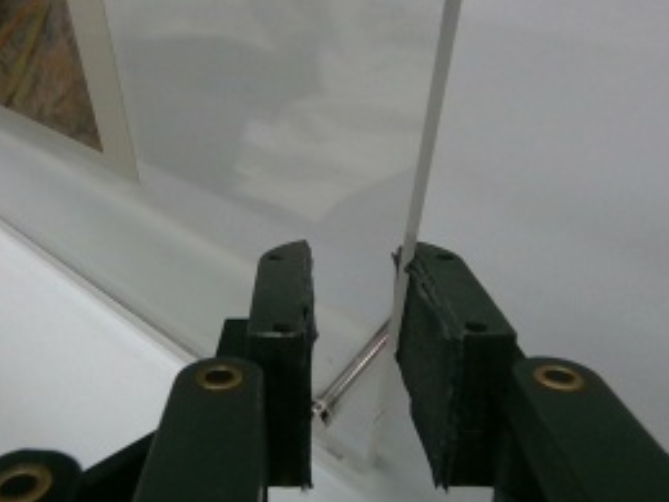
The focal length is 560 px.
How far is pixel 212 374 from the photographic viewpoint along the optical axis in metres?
0.07

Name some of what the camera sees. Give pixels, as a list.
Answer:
- pin (351, 371)

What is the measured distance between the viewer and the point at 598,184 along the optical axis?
0.18 m

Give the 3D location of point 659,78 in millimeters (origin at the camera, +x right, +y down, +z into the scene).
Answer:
(118, -63, 209)

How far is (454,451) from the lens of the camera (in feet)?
0.26

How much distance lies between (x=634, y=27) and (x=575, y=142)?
0.07m

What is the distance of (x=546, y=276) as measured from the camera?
0.17m

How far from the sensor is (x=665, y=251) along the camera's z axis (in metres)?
0.17

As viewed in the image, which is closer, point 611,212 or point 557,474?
point 557,474

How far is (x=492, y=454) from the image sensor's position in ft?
0.26

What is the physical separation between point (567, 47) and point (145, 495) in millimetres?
232

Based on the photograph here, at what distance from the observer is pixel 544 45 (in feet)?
0.76

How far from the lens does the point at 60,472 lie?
0.06 m

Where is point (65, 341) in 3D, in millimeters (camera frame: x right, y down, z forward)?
(-92, 31, 185)

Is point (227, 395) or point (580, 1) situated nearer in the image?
point (227, 395)

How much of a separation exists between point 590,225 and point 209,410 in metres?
0.15

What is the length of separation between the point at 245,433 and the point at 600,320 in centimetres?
12.8

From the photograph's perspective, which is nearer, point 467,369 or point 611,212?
point 467,369
